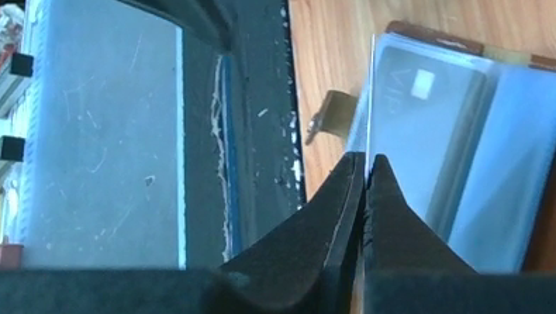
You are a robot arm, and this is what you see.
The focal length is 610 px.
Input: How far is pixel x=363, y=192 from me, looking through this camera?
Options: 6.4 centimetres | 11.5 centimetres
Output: 11.5 centimetres
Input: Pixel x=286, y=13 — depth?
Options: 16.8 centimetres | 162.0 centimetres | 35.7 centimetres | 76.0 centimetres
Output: 35.7 centimetres
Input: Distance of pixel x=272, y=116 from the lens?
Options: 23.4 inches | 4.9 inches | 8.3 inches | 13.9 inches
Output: 13.9 inches
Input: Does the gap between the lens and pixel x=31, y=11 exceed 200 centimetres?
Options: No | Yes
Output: No
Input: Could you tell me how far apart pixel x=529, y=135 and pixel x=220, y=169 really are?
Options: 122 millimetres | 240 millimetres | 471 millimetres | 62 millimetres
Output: 240 millimetres
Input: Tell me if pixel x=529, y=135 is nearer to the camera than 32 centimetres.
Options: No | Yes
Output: Yes
